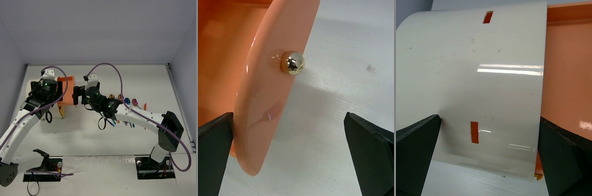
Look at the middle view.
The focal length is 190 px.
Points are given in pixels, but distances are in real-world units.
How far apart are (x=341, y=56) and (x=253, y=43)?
289 millimetres

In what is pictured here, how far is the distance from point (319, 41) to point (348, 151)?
0.23 m

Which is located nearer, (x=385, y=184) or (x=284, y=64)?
(x=385, y=184)

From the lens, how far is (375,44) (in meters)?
0.38

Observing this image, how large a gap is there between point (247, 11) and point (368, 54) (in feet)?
0.82

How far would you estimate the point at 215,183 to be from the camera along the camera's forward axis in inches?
4.43

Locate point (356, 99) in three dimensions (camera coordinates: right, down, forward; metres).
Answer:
(0.112, 0.003, 0.356)

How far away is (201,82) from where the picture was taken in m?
0.22

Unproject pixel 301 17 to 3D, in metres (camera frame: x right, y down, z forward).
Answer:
(0.005, -0.075, 0.173)

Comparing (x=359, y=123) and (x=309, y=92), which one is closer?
(x=359, y=123)

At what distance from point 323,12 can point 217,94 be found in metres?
0.33

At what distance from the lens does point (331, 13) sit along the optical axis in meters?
0.43

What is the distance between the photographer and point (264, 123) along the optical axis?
0.16 m

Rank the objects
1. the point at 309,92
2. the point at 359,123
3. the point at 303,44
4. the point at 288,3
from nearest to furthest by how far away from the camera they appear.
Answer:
the point at 359,123 < the point at 288,3 < the point at 303,44 < the point at 309,92

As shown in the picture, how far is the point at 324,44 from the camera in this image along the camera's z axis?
408 millimetres

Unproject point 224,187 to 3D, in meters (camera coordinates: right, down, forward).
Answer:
(-0.138, 0.173, 0.368)

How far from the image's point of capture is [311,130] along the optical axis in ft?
1.18

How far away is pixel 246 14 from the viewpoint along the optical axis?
0.23 m

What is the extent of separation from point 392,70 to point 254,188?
33.4 centimetres

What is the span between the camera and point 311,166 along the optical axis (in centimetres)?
34.0

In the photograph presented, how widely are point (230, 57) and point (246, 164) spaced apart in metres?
0.12

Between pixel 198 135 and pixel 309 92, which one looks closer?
pixel 198 135

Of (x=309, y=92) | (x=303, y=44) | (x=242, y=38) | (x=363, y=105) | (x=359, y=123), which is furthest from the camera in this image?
(x=309, y=92)
